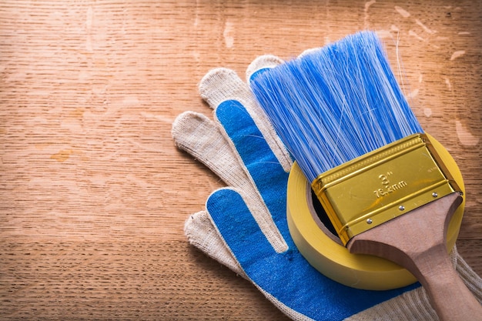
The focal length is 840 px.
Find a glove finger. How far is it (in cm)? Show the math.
Pixel: (223, 164)
Endpoints: (182, 115), (286, 249)
Apparent size = √((286 − 182)² + (249 − 115)²) = 170 px
True size ≈ 11.6 cm
Distance from the camera = focal length × true size / apparent size = 840 × 11.6 / 170 = 57.3 cm
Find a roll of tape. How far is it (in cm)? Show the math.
Pixel: (333, 246)
Endpoints: (291, 235), (456, 239)
Apparent size = √((456 − 291)² + (239 − 235)²) = 165 px
True size ≈ 10.1 cm
Distance from the camera = focal length × true size / apparent size = 840 × 10.1 / 165 = 51.4 cm
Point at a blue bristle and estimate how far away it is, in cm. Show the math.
Pixel: (336, 102)
Endpoints: (266, 112), (402, 95)
Apparent size = √((402 − 266)² + (112 − 95)²) = 137 px
True size ≈ 8.5 cm
Distance from the camera = focal length × true size / apparent size = 840 × 8.5 / 137 = 52.1 cm
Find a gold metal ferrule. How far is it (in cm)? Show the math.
Pixel: (383, 185)
Endpoints: (325, 208), (442, 162)
Apparent size = √((442 − 325)² + (208 − 162)²) = 126 px
True size ≈ 7.5 cm
Distance from the camera = focal length × true size / apparent size = 840 × 7.5 / 126 = 50.0 cm
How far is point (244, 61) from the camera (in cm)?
59.9
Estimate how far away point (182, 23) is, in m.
0.610
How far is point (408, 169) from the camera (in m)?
0.498
